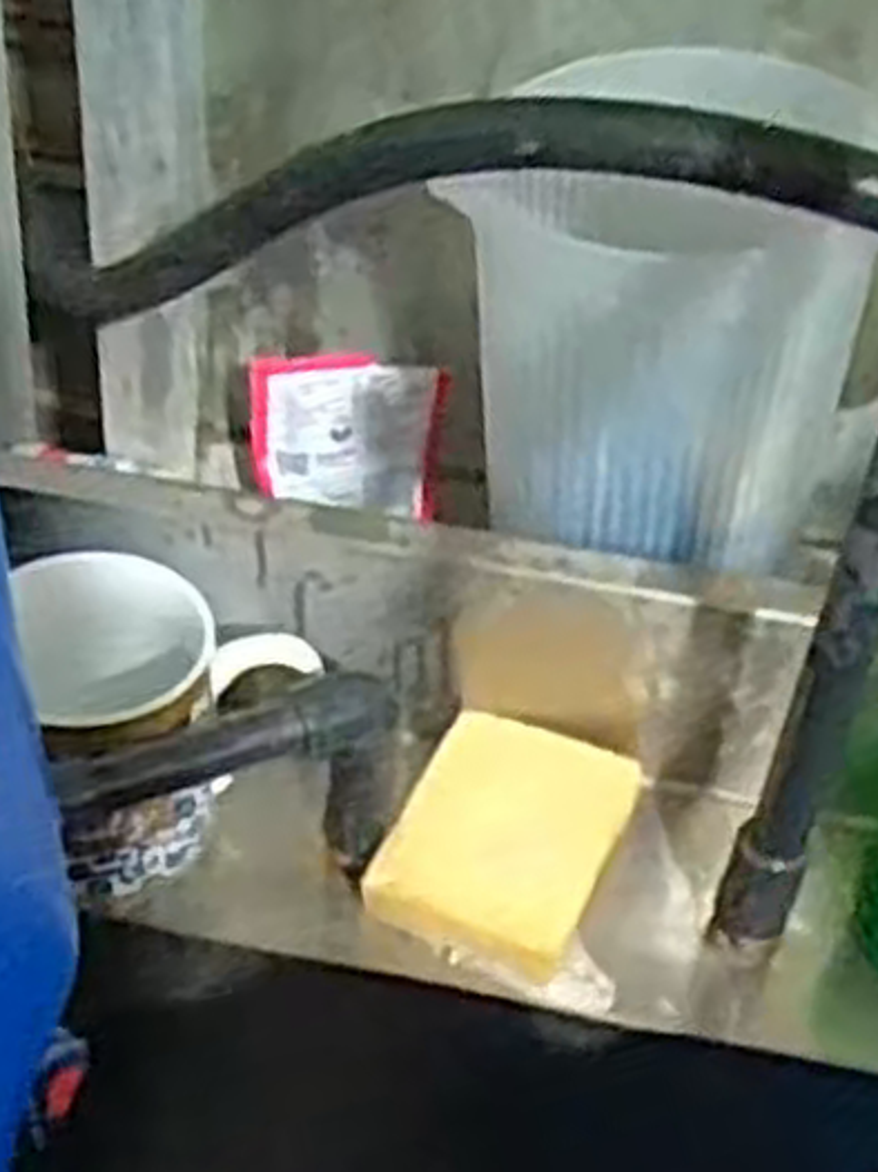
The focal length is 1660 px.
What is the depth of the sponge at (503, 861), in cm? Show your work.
Edges: (553, 731), (449, 945)
Real size ≈ 9.1 cm
Apparent size = sqrt((553 - 449)^2 + (945 - 731)^2) = 238 px
Depth = focal length * real size / apparent size = 1660 * 9.1 / 238 = 63.5 cm
